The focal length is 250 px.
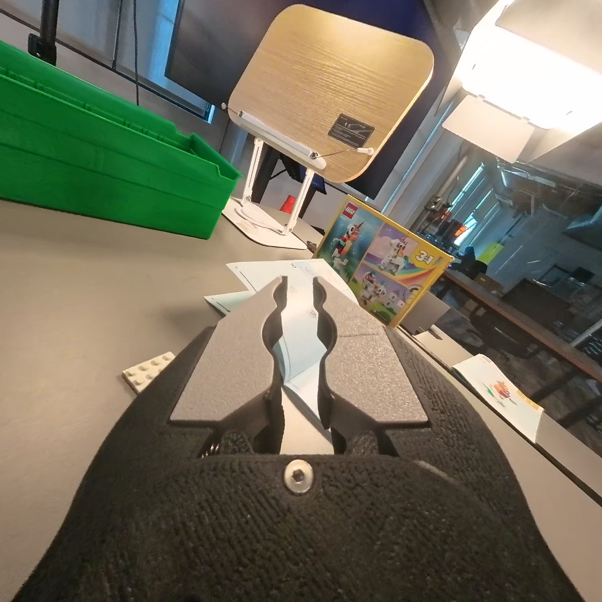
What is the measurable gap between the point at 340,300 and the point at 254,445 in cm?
11.3

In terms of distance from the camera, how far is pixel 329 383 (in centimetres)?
7.4

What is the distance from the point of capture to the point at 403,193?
194.32 inches

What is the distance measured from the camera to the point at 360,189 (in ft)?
6.684

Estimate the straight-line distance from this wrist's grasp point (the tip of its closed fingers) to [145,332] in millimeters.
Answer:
128

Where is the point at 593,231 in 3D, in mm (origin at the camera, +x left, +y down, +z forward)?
(-4934, -1171, 4258)

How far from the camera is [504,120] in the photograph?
0.541m

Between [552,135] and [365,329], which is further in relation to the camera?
[552,135]

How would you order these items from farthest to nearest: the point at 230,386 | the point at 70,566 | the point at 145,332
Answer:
the point at 145,332 → the point at 230,386 → the point at 70,566

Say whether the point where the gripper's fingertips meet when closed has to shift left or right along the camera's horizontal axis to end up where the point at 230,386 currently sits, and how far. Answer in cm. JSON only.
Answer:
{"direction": "left", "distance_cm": 2.0}

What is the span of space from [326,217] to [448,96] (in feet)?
12.000

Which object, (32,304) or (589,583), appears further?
(589,583)

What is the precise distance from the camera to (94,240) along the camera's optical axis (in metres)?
0.248

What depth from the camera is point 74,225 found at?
0.252m

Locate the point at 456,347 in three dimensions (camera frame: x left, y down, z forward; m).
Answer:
(-0.311, 0.093, 0.506)

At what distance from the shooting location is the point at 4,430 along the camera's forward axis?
113mm

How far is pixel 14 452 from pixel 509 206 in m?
6.734

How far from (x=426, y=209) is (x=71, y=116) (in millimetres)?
698

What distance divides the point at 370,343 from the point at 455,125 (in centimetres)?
70.8

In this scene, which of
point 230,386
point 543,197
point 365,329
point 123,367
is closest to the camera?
point 230,386

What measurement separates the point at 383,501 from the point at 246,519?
0.082 ft

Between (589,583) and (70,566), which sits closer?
(70,566)

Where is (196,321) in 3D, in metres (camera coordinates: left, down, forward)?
(0.093, 0.018, 0.224)

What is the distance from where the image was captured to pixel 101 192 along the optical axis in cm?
26.2

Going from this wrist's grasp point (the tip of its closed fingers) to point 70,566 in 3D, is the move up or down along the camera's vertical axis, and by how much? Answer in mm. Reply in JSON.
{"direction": "down", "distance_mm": 58}

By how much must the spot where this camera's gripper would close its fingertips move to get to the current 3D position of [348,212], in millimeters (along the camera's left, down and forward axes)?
(-79, -133, 267)

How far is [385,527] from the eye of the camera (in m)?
0.043
